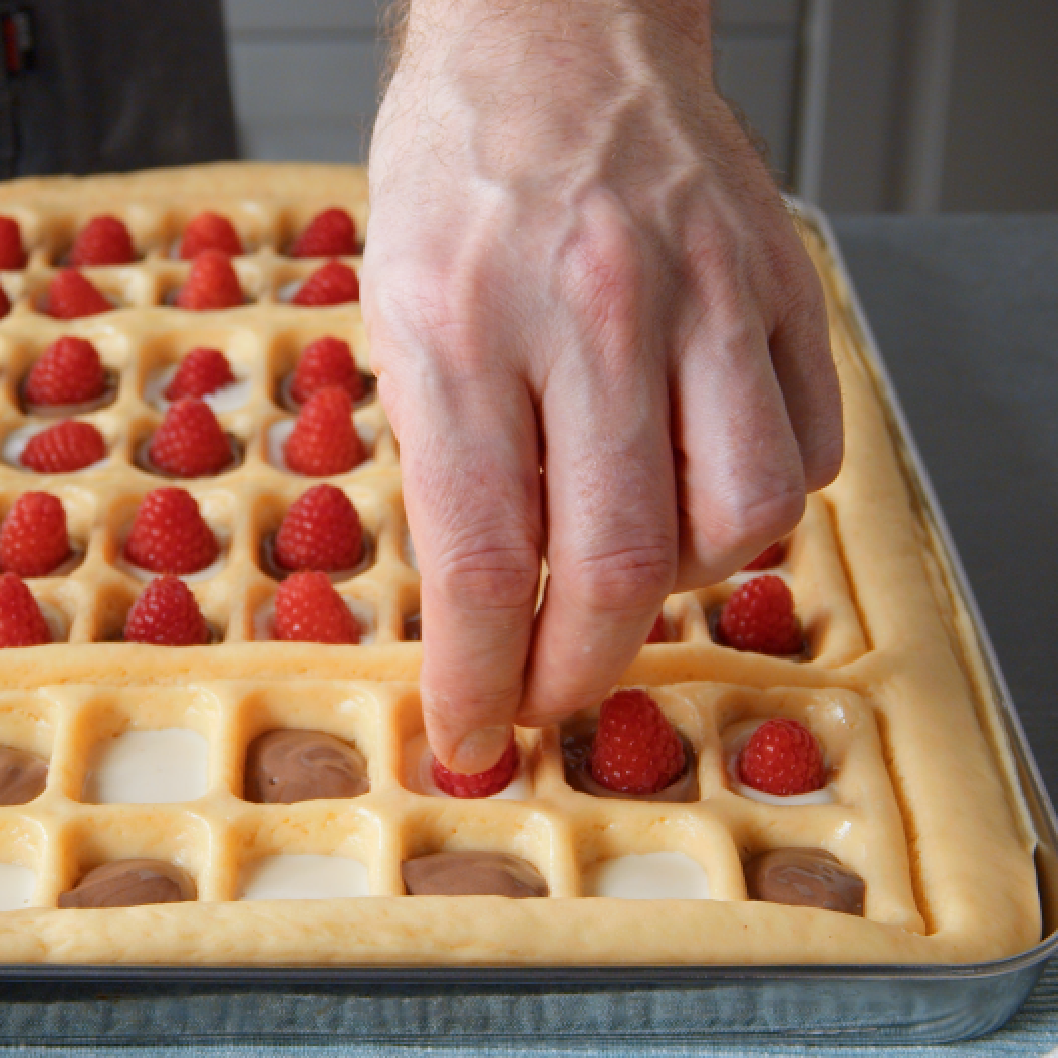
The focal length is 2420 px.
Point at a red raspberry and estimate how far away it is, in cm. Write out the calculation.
Pixel: (635, 745)
Opposite edges: (619, 691), (649, 794)
Apparent size = √((649 − 619)² + (794 − 691)²) = 107 px
Real size ≈ 2.4 cm
Depth = focal length × real size ÷ apparent size = 2420 × 2.4 ÷ 107 = 54.3 cm
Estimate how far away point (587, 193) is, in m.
0.480
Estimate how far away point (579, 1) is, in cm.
52.1
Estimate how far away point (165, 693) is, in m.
0.565
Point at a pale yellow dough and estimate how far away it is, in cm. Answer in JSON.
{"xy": [243, 687], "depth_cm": 56.4}
